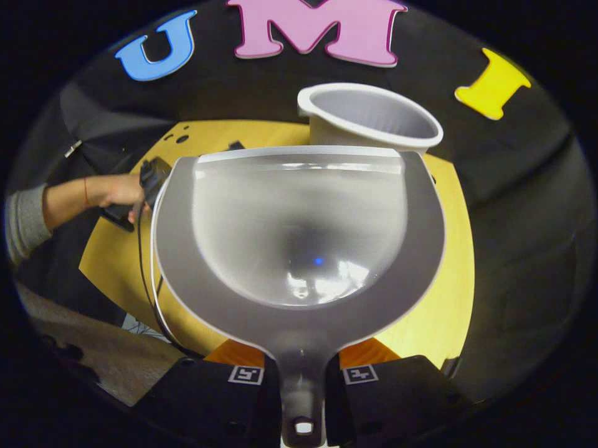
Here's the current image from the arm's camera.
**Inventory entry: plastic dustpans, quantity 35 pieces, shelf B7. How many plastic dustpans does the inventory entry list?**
The entry lists 35 pieces.

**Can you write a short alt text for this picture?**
A fisheye view of a grey scoop held over a yellow table, with a pale bin behind it and colorful letters on a black backdrop.

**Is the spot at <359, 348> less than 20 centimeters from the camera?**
Yes

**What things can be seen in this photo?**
Large letters, a grey dustpan-like scoop, a pale bin, a table, a person's arm, a handheld black device, dark cloth, and black-and-white markers.

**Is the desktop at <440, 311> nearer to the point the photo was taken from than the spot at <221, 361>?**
No

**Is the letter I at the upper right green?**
No, the letter I is yellow.

